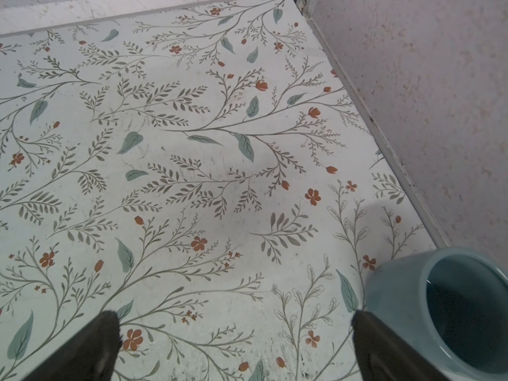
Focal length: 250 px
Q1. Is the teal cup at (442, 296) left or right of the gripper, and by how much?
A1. About 0.183 m right, I think.

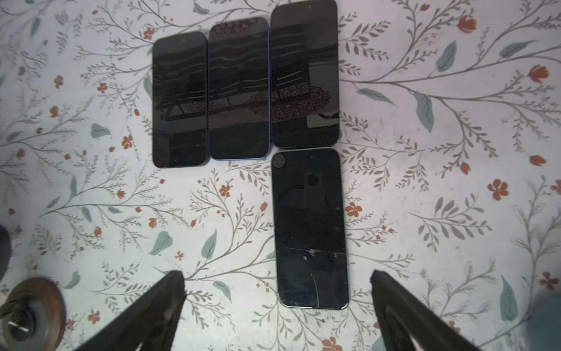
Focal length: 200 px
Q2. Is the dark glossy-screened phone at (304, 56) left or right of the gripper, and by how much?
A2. About 0.027 m right, I think.

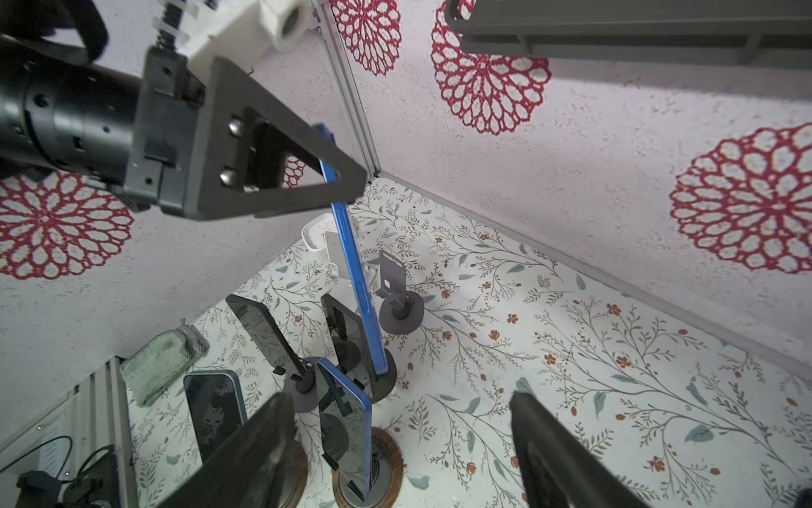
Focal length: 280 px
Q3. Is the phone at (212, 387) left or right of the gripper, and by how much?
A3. About 0.212 m left, I think.

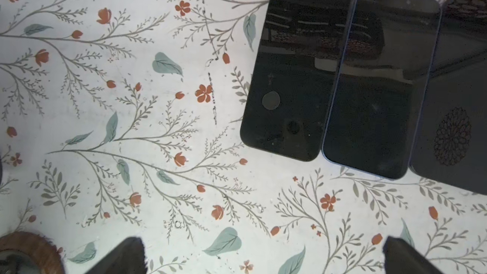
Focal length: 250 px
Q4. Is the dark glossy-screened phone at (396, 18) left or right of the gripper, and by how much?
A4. About 0.113 m right, I think.

